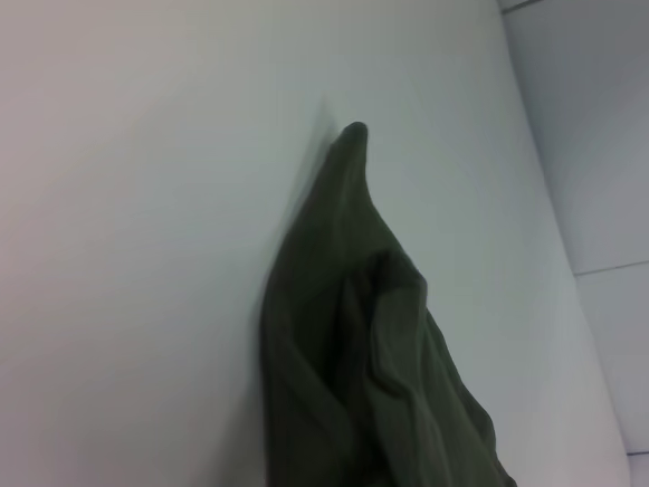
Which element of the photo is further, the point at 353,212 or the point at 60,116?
the point at 353,212

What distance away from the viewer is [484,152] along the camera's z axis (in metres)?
0.60

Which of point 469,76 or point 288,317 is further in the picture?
point 469,76

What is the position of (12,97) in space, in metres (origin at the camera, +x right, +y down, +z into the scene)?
(-0.067, -0.032, 0.149)

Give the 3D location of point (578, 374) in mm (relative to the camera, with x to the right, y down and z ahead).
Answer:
(306, 159, 827)

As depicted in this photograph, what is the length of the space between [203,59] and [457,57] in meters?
0.41

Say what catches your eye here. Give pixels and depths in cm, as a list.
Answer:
- shirt [352,374]: 25.2 cm

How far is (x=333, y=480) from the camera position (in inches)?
8.53

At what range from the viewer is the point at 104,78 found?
0.583 feet

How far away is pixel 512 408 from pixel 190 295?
1.215 feet

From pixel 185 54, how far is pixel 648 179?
81.2 cm

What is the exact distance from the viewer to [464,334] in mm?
426

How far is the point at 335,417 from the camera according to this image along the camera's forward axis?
22.1 centimetres

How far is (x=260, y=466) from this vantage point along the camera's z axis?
7.98 inches

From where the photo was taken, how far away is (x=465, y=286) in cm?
45.4

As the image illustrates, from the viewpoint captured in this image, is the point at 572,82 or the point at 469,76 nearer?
the point at 469,76

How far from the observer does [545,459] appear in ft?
1.84
